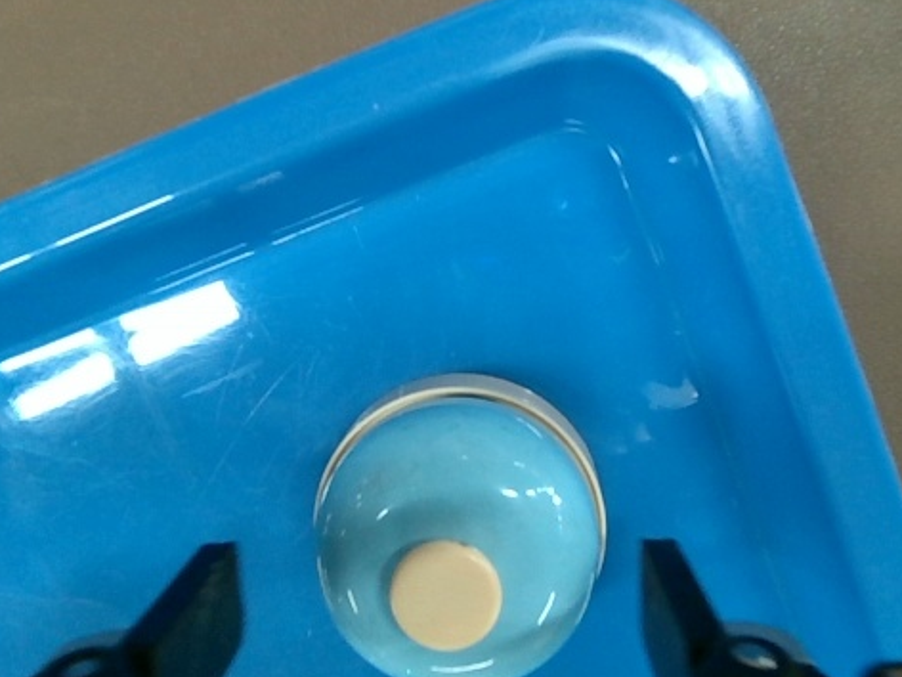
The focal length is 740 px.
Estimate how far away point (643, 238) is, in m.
0.167
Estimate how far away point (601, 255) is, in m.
0.168
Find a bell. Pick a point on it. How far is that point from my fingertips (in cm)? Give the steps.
Where the fingertips would meet: pixel (439, 559), depth ≈ 16.4 cm
Bell: pixel (461, 567), depth ≈ 13.2 cm
Forward = object depth - fingertip depth = 13.2 - 16.4 = -3.2 cm
Right of the fingertips ≈ 0.6 cm
Down from the fingertips ≈ -1.0 cm
Straight-line distance = sqrt(forward^2 + right^2 + down^2) = sqrt((-3.2)^2 + 0.6^2 + (-1.0)^2) = 3.4 cm
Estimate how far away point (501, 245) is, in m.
0.169
